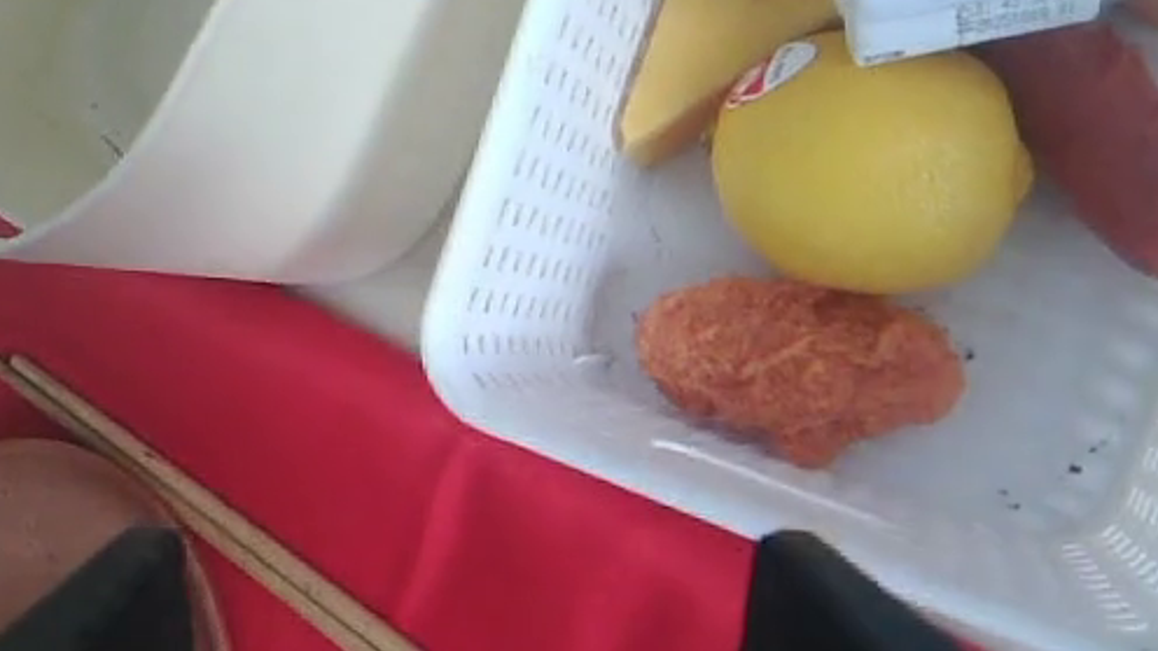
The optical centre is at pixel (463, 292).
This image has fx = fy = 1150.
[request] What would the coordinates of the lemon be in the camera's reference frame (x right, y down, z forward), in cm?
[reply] [8.5, -2.3, 23.6]
